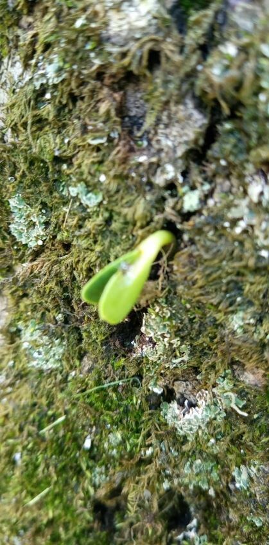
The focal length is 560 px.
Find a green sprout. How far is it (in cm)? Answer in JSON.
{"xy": [124, 279], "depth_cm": 8.2}
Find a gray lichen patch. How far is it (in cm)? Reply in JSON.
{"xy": [27, 223], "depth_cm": 10.2}
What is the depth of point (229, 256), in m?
0.086
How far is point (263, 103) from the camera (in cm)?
7.8
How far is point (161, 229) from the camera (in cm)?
8.8
